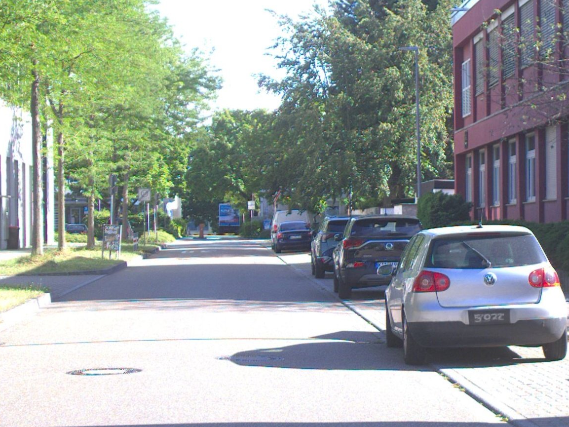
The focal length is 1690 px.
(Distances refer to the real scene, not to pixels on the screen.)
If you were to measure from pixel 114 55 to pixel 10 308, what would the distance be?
2329cm

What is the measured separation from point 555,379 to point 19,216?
61.9 m

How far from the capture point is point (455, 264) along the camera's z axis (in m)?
17.7

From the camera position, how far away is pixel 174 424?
12756 millimetres

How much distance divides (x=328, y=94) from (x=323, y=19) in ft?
12.4

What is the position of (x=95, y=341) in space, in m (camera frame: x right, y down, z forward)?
(-2.42, 1.62, 21.59)

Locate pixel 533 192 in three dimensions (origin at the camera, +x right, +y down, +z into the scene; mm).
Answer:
(6986, -589, 47578)

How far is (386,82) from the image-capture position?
2832 inches

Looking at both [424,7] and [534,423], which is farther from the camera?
[424,7]

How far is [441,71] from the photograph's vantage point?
71.7 meters

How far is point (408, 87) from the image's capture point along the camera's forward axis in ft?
235

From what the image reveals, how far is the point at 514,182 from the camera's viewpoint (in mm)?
52750

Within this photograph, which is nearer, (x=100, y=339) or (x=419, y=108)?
(x=100, y=339)

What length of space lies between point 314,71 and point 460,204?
22.9 meters

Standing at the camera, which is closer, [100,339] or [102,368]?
[102,368]

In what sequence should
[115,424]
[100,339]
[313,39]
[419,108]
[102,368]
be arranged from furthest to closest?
[313,39] > [419,108] > [100,339] > [102,368] > [115,424]

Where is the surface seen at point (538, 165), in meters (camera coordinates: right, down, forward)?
(7.12, -1.35, 47.46)

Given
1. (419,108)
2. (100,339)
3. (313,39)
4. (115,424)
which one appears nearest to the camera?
(115,424)

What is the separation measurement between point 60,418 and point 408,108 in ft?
198

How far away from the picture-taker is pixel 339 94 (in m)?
76.1

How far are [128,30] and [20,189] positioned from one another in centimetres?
1987

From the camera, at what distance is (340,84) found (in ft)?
252

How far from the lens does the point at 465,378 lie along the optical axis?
54.5ft
